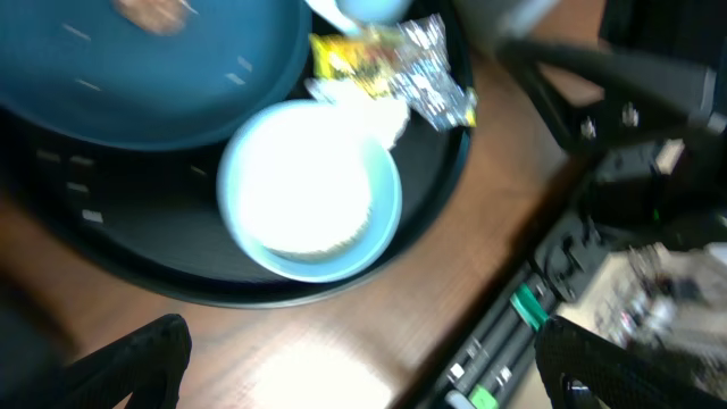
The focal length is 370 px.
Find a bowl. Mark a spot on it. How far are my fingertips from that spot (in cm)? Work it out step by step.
Where the fingertips would meet: pixel (362, 335), depth ~ 9.5 cm
Bowl: pixel (314, 120), depth ~ 26.0 cm
Ahead = object depth - fingertip depth = 26.0 - 9.5 = 16.5 cm
Right of the fingertips ~ -3.6 cm
Down from the fingertips ~ -9.3 cm
Total distance = sqrt(ahead**2 + right**2 + down**2) = sqrt(16.5**2 + (-3.6)**2 + (-9.3)**2) = 19.3 cm
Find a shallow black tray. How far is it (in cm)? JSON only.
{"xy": [160, 242], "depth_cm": 25.1}
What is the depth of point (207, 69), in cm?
27.2
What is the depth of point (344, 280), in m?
0.278
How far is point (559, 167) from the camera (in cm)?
38.9
